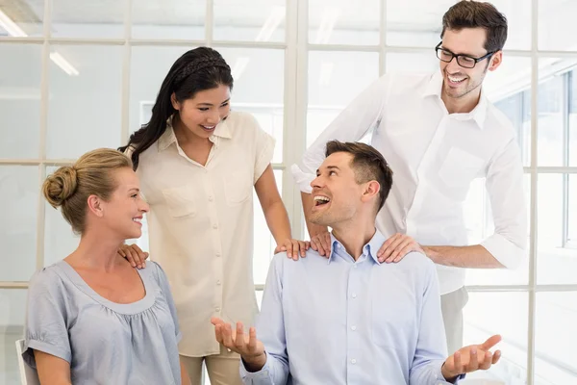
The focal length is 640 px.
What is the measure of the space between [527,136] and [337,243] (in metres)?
1.26

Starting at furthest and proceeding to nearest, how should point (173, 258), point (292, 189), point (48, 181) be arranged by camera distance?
point (292, 189), point (173, 258), point (48, 181)

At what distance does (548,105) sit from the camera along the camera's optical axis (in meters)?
2.81

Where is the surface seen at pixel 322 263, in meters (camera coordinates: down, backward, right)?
(0.23, -2.06, 0.11)

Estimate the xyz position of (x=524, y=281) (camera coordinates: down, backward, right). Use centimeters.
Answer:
(40, -282, 105)

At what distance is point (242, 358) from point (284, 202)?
3.17 ft

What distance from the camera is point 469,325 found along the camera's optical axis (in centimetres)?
279

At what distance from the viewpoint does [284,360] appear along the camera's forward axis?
2004mm

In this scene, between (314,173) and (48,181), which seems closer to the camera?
(48,181)

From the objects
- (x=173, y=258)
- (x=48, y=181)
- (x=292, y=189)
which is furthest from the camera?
(x=292, y=189)

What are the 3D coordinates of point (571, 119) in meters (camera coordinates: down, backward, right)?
(-0.32, -2.79, 1.24)

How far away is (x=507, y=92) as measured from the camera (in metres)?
2.84

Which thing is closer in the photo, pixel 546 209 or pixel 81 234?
pixel 81 234

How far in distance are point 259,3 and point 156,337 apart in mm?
1486

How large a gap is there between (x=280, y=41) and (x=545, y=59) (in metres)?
1.18

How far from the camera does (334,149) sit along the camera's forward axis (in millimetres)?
2133

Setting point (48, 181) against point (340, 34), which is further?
point (340, 34)

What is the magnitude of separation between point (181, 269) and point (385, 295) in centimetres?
73

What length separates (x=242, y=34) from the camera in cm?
269

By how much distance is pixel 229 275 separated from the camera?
2281mm

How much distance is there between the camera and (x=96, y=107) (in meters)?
2.67

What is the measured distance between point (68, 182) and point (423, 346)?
1.20 metres

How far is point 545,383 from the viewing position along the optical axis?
283 cm
